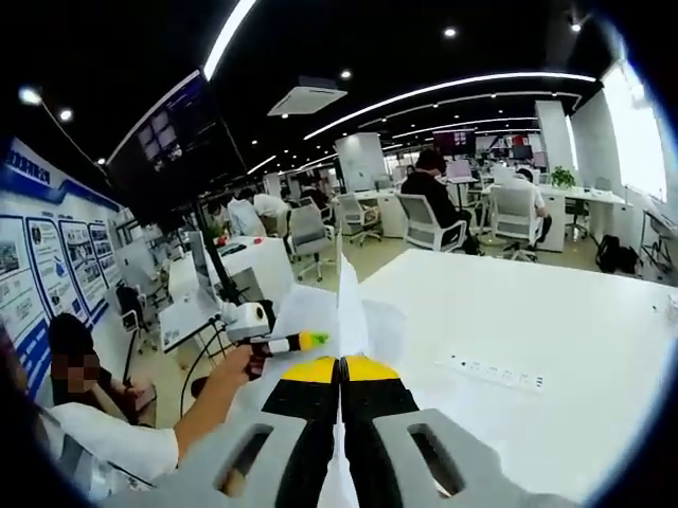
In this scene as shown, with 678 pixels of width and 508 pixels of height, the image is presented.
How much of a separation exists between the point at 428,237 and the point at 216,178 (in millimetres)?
1783

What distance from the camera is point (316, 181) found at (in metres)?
4.80

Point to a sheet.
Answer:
(349, 303)

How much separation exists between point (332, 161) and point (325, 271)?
11.719 feet

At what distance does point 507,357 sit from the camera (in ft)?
1.19

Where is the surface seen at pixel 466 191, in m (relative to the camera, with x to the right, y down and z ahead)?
(2.906, -1.516, 4.344)

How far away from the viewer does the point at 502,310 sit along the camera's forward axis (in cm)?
50.9

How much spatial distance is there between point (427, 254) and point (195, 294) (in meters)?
1.06

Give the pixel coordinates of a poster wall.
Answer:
[42,274]

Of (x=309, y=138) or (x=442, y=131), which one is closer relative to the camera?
(x=442, y=131)

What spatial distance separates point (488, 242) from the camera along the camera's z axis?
8.958ft

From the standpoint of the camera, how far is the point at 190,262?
7.531ft

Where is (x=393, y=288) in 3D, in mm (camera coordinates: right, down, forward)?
(201, 116, 806)

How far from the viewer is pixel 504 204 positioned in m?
1.71

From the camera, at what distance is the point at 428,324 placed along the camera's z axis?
571 millimetres

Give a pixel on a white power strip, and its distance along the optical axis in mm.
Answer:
[498, 372], 342 mm

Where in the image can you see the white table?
(561, 316)

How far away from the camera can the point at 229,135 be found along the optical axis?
1.589 feet

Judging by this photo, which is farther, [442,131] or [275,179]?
[275,179]

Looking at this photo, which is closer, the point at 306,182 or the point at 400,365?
the point at 400,365

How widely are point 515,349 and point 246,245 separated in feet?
7.85
